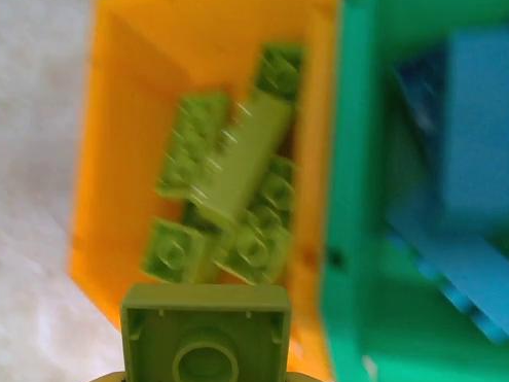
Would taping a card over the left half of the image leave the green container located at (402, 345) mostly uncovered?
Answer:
Yes.
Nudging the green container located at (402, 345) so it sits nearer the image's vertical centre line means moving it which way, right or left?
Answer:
Left.
